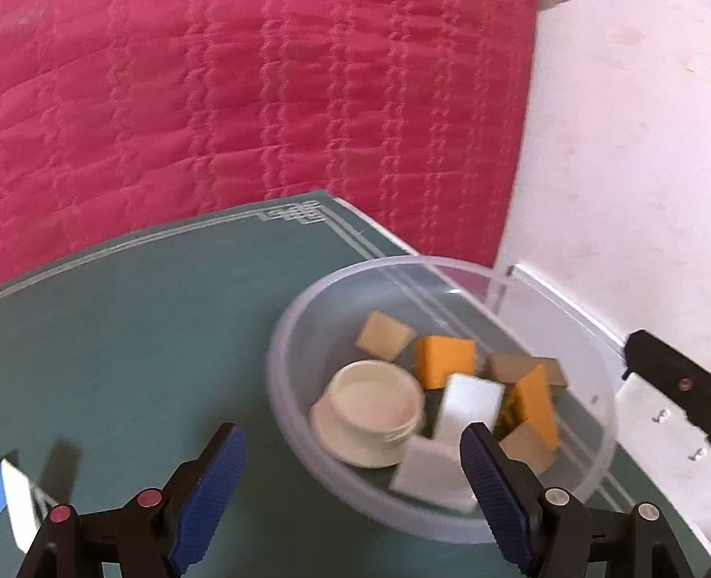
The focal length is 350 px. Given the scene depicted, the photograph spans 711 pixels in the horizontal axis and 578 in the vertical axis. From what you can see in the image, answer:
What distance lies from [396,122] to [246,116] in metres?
0.25

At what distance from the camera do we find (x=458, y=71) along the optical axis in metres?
0.53

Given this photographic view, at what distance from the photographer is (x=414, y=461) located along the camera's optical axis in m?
0.15

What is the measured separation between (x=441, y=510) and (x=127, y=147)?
492 millimetres

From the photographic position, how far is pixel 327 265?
1.122 ft

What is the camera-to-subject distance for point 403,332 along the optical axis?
23.7 cm

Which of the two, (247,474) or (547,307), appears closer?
(247,474)

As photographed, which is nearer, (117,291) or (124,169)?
(117,291)

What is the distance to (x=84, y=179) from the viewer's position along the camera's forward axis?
12.95 inches

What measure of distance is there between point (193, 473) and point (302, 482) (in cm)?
10.5

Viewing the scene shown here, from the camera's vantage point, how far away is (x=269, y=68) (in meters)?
0.39

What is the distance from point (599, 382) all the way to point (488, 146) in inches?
23.91

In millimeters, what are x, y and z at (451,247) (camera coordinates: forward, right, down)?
(749, 213, -96)

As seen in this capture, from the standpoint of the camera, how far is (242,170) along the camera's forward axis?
0.45m

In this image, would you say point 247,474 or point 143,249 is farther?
point 143,249

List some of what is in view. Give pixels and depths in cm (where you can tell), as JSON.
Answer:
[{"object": "green mat", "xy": [117, 366], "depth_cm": 21.2}, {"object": "cream round lid", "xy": [370, 411], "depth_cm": 17.0}, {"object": "clear plastic bowl", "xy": [297, 417]}, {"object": "red quilted bed", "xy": [185, 79], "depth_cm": 34.2}]

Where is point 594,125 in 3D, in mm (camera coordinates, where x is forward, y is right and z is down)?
(550, 502, -368)

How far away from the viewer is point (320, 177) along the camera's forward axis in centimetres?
51.7
